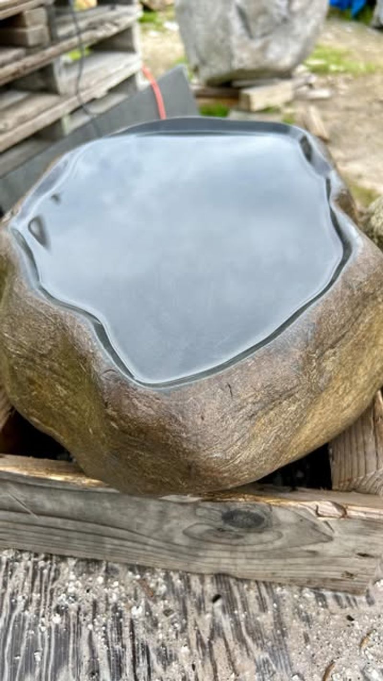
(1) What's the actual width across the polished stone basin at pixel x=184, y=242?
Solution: About 44 cm.
